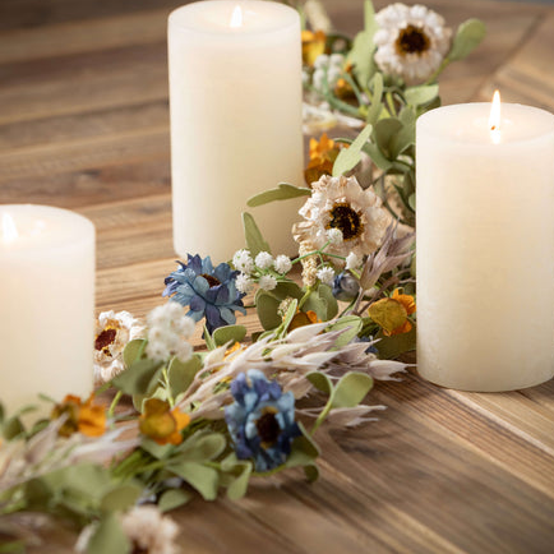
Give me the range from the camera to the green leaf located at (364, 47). It's 117.8 cm away.
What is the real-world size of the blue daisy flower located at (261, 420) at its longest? Looks like 4.9 cm.
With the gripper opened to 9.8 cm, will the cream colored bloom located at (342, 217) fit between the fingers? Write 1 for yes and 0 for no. 1
